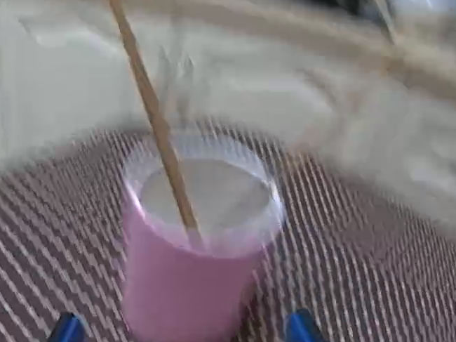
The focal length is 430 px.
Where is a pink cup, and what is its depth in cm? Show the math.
Location: (188, 288)
Endpoints: (124, 240), (272, 241)
Size in the image = sqrt((272 - 124)^2 + (241 - 240)^2) = 148 px
True size ≈ 7.1 cm
Depth = focal length * true size / size in the image = 430 * 7.1 / 148 = 20.6 cm
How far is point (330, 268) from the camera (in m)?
0.336
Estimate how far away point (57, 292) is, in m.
0.285
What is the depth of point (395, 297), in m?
0.321
